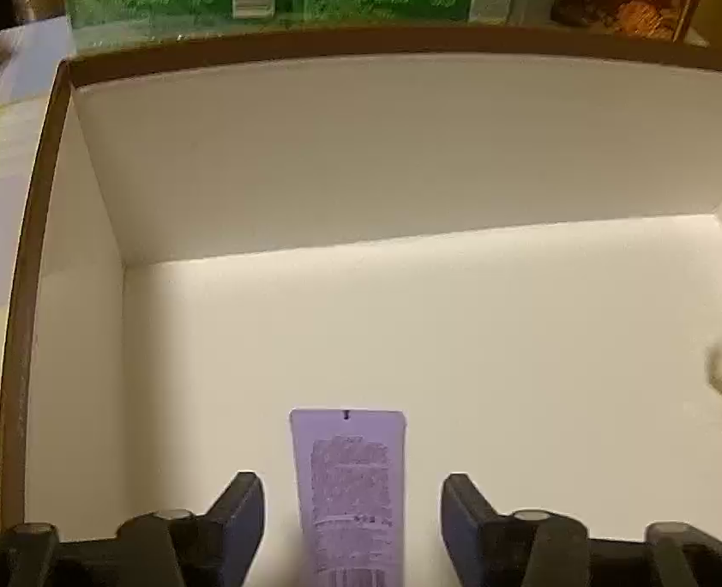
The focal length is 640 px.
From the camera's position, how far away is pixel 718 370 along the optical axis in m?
0.28

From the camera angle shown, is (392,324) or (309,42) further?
(392,324)

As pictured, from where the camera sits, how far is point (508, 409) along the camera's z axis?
264 millimetres

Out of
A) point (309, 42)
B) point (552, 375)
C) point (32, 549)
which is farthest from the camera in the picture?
point (552, 375)

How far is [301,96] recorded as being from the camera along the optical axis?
0.771ft

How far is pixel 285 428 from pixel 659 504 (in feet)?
0.53

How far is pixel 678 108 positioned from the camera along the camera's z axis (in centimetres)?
27.4

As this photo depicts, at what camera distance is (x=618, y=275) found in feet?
1.04

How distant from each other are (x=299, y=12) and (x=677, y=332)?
10.48 inches

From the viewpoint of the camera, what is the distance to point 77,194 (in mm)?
209

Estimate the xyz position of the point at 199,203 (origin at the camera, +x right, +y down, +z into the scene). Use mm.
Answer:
(-69, -39, 267)

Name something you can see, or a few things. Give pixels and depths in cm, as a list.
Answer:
- flat lilac plastic tube (349, 516): 22.4 cm

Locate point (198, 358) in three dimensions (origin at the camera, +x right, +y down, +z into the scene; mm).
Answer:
(-69, 27, 265)

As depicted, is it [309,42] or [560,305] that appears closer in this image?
[309,42]

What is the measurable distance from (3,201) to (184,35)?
0.14 m

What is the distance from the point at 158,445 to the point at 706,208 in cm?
32.6

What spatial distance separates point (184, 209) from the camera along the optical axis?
0.27m

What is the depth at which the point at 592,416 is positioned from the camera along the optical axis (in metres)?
0.27
